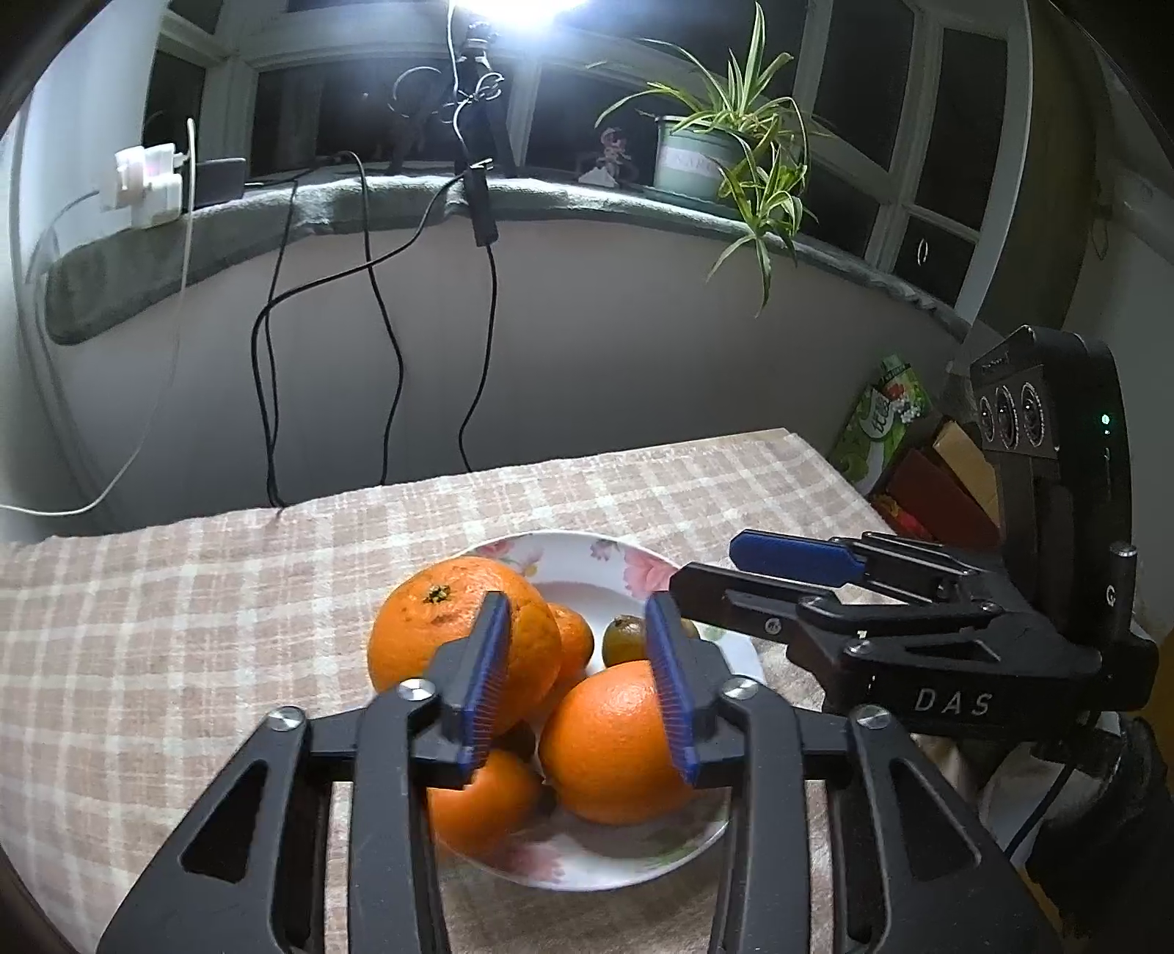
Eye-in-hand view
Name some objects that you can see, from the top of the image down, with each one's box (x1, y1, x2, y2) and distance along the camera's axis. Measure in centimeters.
- potted spider plant: [597, 4, 808, 307]; 30.8 cm
- green snack bag: [829, 355, 931, 495]; 67.4 cm
- cardboard box: [886, 449, 1000, 551]; 63.2 cm
- white floral plate: [466, 531, 764, 892]; 24.2 cm
- orange fruit: [368, 556, 562, 735]; 14.4 cm
- orange fruit: [548, 602, 594, 682]; 19.6 cm
- small green fruit: [602, 615, 647, 668]; 20.3 cm
- orange fruit: [539, 660, 693, 825]; 13.3 cm
- orange fruit: [428, 749, 542, 857]; 11.9 cm

